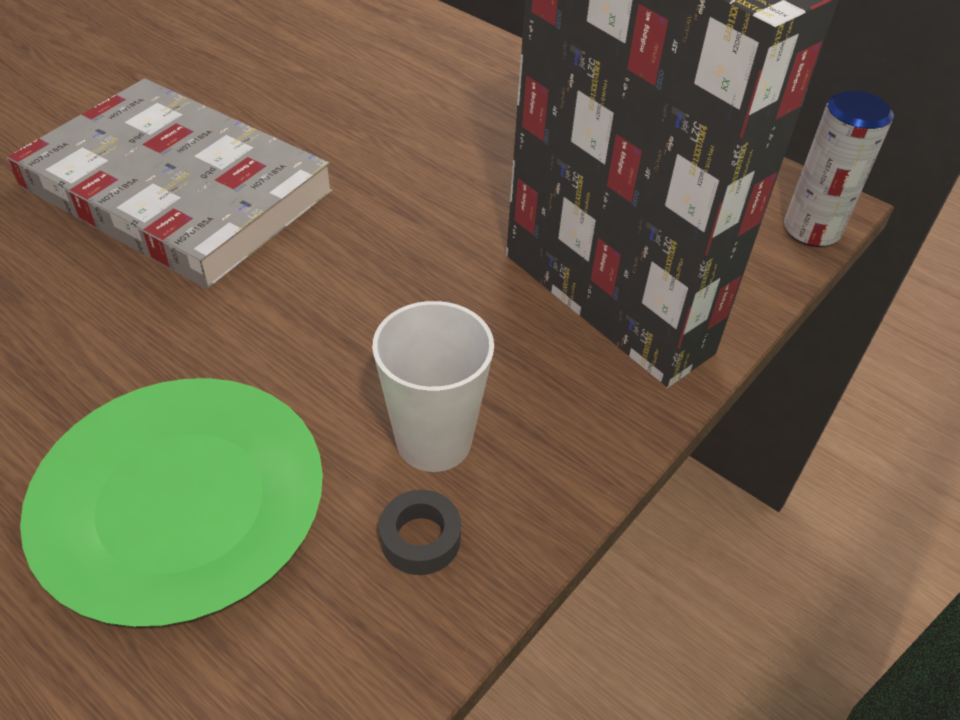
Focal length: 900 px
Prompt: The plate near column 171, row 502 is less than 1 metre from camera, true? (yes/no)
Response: yes

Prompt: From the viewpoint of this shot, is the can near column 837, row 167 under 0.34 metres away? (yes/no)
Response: no

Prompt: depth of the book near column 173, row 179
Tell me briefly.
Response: The depth is 0.803 metres.

